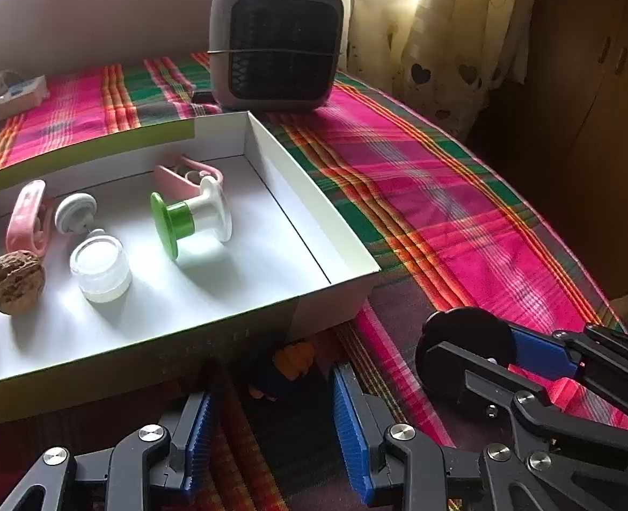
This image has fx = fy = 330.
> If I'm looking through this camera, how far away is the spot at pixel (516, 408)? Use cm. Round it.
around 8 centimetres
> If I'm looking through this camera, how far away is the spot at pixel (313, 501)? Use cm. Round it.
around 9 centimetres
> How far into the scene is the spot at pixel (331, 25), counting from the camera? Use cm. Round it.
around 24 centimetres
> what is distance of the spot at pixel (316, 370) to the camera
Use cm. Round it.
around 13 centimetres
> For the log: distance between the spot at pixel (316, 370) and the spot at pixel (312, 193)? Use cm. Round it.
around 8 centimetres
